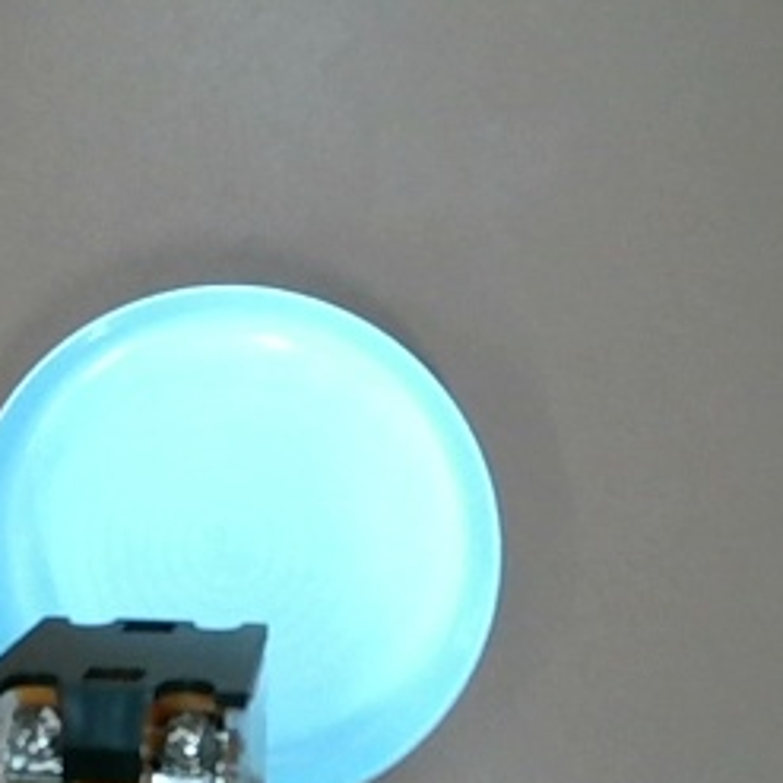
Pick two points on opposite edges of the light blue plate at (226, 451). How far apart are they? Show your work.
True size ≈ 18.4 cm
Edge pixels: (9, 400), (479, 651)
Size in pixels = √((479 − 9)² + (651 − 400)²) = 533 px
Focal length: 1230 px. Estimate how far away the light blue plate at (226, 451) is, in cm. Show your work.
Distance = focal length × true size ÷ size in pixels = 1230 × 18.4 ÷ 533 = 42.5 cm
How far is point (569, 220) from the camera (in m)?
0.427
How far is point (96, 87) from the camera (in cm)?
42.5
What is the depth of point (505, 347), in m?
0.432
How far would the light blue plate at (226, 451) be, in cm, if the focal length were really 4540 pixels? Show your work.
Distance = focal length × true size ÷ size in pixels = 4540 × 18.4 ÷ 533 = 156.7 cm
